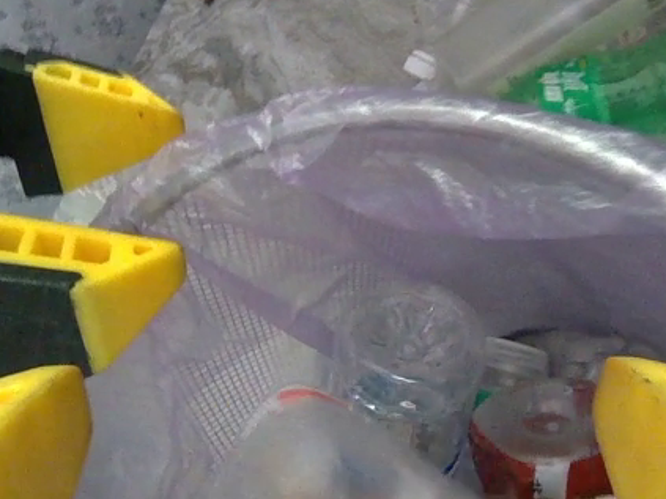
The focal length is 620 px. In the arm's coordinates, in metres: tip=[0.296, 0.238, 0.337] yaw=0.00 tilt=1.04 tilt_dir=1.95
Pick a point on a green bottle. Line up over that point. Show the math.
Green bottle: pixel (660, 87)
Going straight down, the gripper lands at: (657, 449)
Offset right in the image: about 0.054 m
Offset up in the image: about 0.181 m
Image right, in the arm's axes = (cos(yaw), sin(yaw)) = (cos(0.00), sin(0.00)) = (1.000, 0.000)
Image up, in the arm's axes = (-sin(yaw), cos(yaw)) = (0.000, 1.000)
Move = offset right * image right + offset up * image up = 0.054 * (1.000, 0.000) + 0.181 * (0.000, 1.000) = (0.054, 0.181) m
New position = tip + move = (0.296, 0.238) + (0.054, 0.181) = (0.350, 0.419) m
Length of the move = sqrt(0.054^2 + 0.181^2) = 0.189 m
Lined up before moving (within 0.02 m)? 0.189 >= 0.02, so no
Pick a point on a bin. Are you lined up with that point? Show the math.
Bin: pixel (556, 221)
Going straight down, the gripper lands at: (657, 449)
Offset right in the image: about 0.028 m, ignoring height (the point only appears left of the landing spot because of the viewpoint)
Offset up in the image: about 0.034 m
Image right, in the arm's axes = (cos(yaw), sin(yaw)) = (cos(0.00), sin(0.00)) = (1.000, 0.000)
Image up, in the arm's axes = (-sin(yaw), cos(yaw)) = (0.000, 1.000)
Move = offset right * image right + offset up * image up = 0.028 * (1.000, 0.000) + 0.034 * (0.000, 1.000) = (0.028, 0.034) m
New position = tip + move = (0.296, 0.238) + (0.028, 0.034) = (0.324, 0.272) m
Length of the move = sqrt(0.028^2 + 0.034^2) = 0.044 m
Lined up (within 0.02 m)? 0.044 >= 0.02, so no
